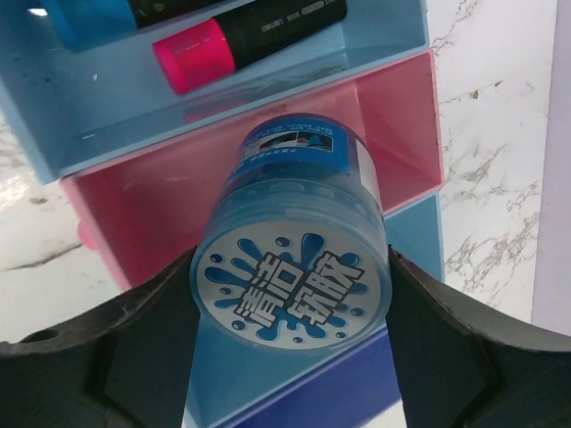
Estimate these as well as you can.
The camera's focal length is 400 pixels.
(1) Depth of the point at (x=15, y=187) from the viewer (m)?
Solution: 0.198m
(2) Work out how far the point at (x=561, y=121) is from the camera's viewpoint. [m]
Solution: 0.335m
(3) How far from the camera would you say the point at (x=321, y=230) is (m)?
Solution: 0.113m
(4) Work out how far the point at (x=506, y=73) is from the camera's viewpoint. [m]
Solution: 0.304m
(5) what's the real distance the point at (x=562, y=206) to the point at (x=561, y=121)
[m]
Solution: 0.083m
